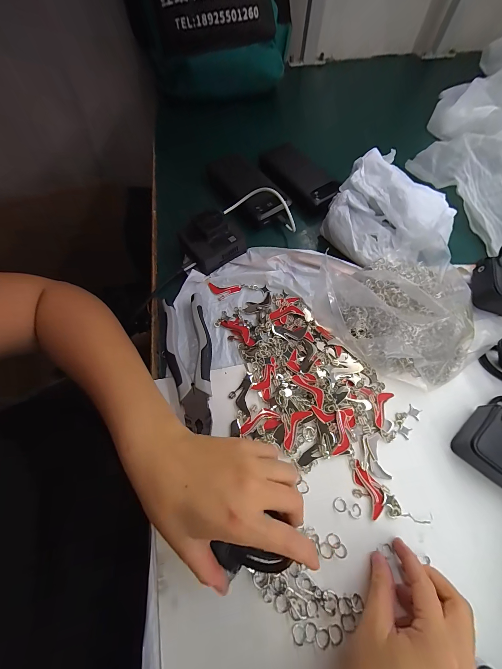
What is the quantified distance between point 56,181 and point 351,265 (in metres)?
1.011

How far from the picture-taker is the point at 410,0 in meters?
0.695

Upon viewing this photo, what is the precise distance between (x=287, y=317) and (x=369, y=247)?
0.150 metres

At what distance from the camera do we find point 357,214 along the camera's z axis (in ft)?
1.267

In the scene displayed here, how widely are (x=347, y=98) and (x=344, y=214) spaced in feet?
2.161

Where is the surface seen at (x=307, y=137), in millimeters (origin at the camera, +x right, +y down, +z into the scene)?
(181, -635, 879)

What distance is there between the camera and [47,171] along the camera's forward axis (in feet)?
2.825

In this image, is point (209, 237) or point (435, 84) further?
point (435, 84)

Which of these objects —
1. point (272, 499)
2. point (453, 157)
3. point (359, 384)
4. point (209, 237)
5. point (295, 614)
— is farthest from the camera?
point (453, 157)

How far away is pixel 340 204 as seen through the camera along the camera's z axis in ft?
1.234

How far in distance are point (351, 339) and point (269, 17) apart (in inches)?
23.25

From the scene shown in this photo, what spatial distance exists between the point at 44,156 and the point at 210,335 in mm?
902

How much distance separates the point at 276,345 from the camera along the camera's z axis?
34.2cm

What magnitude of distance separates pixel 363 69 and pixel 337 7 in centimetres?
14.4

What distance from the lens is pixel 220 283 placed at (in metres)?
0.385

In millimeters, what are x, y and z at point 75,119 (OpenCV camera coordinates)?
(-466, -568, 723)

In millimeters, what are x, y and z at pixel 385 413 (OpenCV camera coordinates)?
(152, 90, 309)

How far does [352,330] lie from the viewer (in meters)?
0.345

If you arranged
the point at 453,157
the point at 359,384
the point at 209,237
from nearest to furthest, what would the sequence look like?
the point at 359,384, the point at 209,237, the point at 453,157

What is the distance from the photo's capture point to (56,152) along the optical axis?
0.811m

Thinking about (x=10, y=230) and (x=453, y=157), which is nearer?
(x=453, y=157)

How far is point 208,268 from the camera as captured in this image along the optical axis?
0.383m

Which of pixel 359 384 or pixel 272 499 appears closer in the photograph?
pixel 272 499
